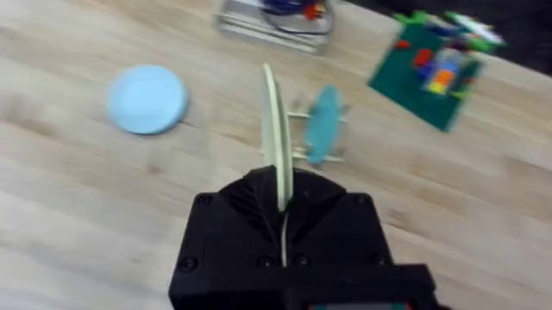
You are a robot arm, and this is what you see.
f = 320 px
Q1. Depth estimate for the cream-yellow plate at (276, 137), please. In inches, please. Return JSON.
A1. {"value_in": 6.9}

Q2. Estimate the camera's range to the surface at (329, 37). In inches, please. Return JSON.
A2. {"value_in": 21.7}

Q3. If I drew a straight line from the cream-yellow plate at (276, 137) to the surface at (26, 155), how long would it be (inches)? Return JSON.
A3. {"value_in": 18.2}

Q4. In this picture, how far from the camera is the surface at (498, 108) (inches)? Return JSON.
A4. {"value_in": 22.1}

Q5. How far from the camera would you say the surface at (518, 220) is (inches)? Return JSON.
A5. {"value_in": 20.6}

